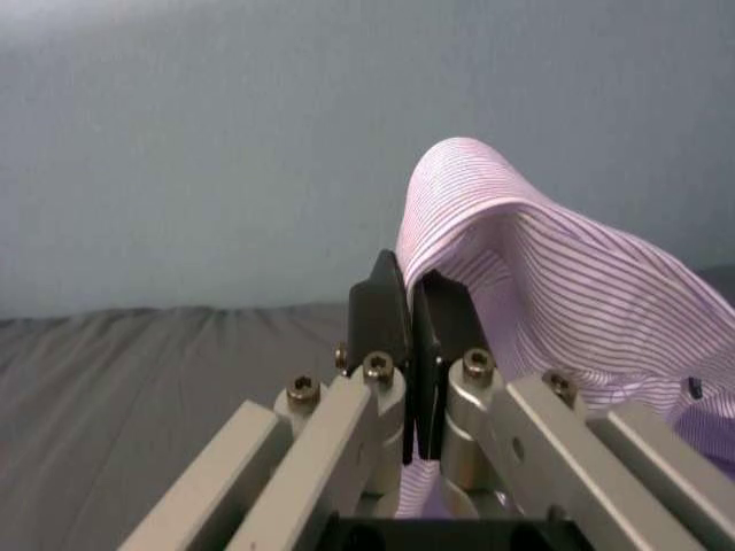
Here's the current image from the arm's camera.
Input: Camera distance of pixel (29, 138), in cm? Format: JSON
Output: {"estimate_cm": 49.9}
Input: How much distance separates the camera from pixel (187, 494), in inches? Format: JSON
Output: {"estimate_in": 2.5}
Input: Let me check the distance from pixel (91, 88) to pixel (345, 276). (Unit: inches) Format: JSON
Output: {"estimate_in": 14.9}
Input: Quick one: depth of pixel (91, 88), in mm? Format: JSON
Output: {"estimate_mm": 459}
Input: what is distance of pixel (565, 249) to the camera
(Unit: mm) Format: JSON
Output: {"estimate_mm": 132}
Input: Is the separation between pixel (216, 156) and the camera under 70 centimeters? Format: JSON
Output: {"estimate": true}
